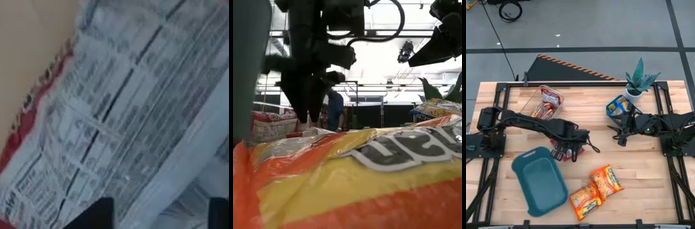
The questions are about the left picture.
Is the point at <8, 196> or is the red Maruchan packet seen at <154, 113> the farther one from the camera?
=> I think the point at <8, 196>.
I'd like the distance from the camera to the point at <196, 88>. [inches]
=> Looks like 4.6 in.
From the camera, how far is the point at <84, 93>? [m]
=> Estimated at 0.128 m.
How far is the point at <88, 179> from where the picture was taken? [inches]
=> Around 5.3 in.
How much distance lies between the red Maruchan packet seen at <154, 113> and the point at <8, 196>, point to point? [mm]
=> They're about 79 mm apart.
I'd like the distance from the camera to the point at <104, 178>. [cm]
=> Somewhere near 13.2 cm.
